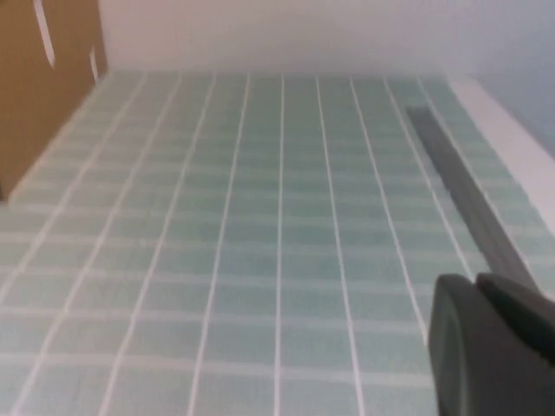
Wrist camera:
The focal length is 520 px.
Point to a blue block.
This photo doesn't show any blue block.

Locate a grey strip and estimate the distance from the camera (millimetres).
(459,191), 508 millimeters

